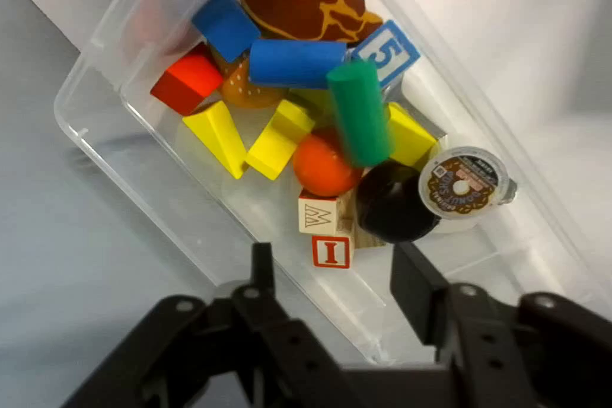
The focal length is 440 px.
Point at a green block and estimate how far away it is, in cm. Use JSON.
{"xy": [352, 79], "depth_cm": 24.9}
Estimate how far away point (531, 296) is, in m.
0.12
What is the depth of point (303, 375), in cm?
8.5
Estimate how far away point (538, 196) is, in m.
0.31
